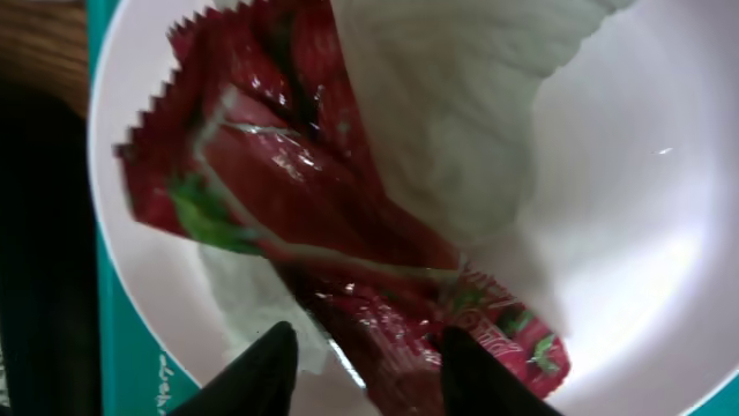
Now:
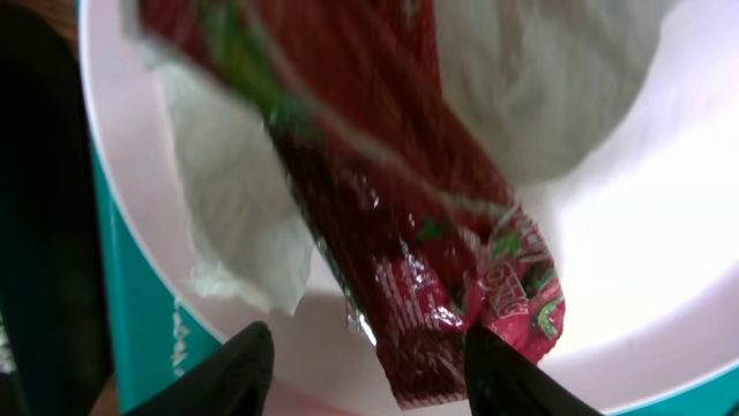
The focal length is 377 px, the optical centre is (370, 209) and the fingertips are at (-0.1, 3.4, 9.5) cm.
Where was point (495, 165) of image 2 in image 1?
[438, 232]
